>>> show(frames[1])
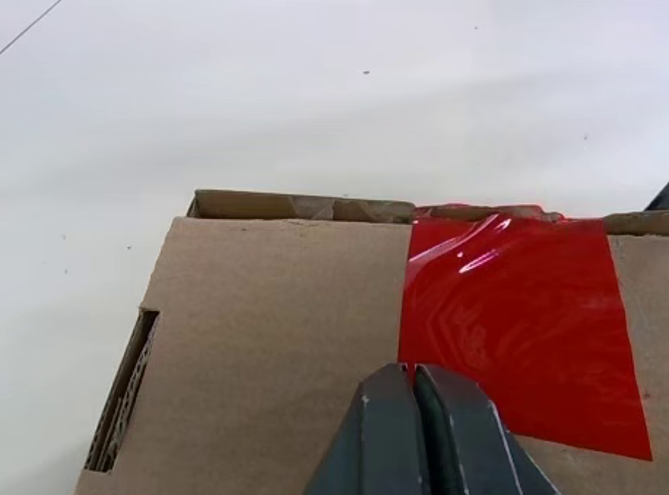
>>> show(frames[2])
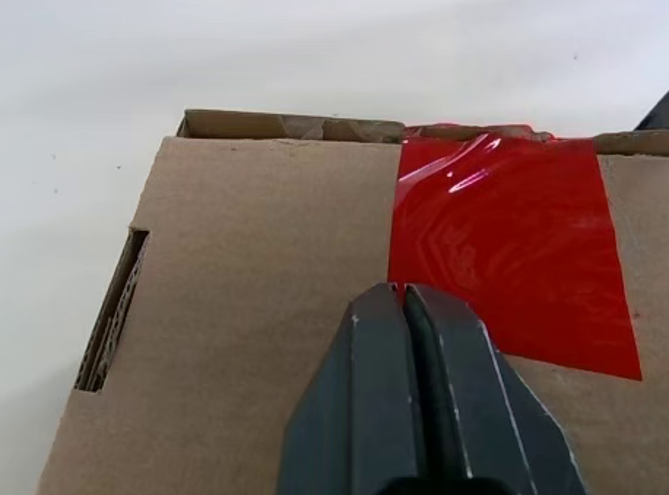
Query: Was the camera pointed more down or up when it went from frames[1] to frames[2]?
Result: down
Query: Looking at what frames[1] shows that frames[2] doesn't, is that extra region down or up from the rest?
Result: up
